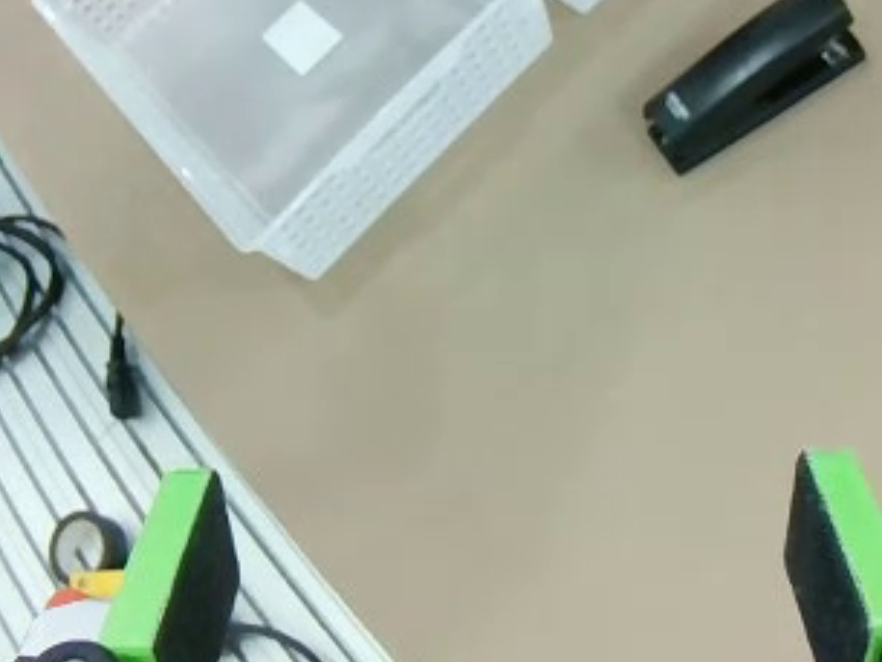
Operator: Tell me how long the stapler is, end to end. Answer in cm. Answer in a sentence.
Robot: From one end to the other, the stapler is roughly 11.6 cm.
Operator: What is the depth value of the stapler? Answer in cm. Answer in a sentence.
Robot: Along the camera's viewing axis, the stapler is 49.7 cm out.
